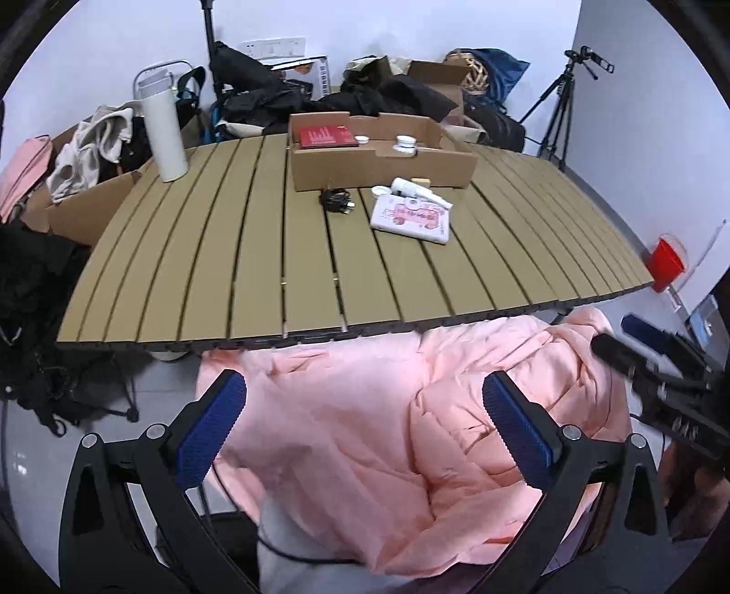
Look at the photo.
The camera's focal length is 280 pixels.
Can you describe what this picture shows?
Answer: A robot's gripper arms reach toward a slatted table holding a cardboard box, a white bottle and a few small items, with pink padded fabric below and clutter behind.
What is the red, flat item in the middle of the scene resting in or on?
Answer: It is resting in the open cardboard box.
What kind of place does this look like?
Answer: A cluttered indoor room
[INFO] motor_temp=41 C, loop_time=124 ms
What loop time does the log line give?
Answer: The log line gives a loop time of 124 ms.
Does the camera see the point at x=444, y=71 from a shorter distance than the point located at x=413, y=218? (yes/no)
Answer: no
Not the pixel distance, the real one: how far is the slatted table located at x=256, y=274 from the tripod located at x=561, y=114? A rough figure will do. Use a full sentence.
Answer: Measured in 3D, the distance from the slatted table located at x=256, y=274 to the tripod located at x=561, y=114 is 138cm.
